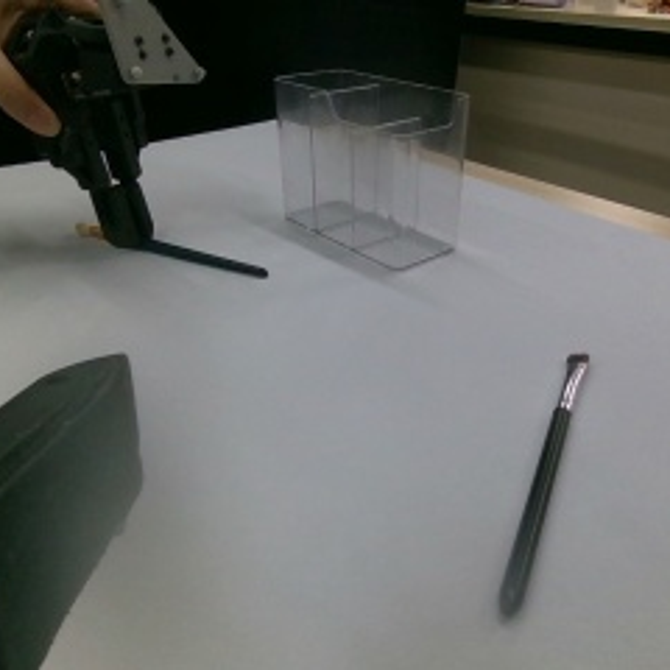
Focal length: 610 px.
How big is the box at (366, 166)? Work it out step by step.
True size ≈ 12.2 cm
Opposite edges: (360, 253), (374, 77)
Apparent size = sqrt((374 - 360)^2 + (253 - 77)^2) = 177 px
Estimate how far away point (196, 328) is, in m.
0.320
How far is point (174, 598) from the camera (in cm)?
18.4
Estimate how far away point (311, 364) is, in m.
0.292
